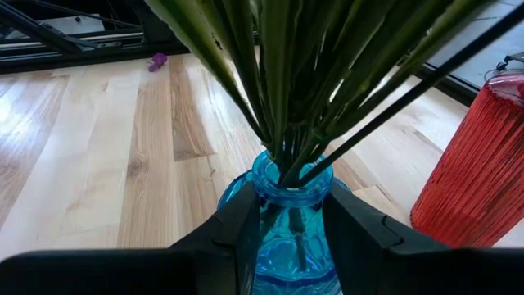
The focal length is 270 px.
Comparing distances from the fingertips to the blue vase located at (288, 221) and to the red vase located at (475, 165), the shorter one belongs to the blue vase.
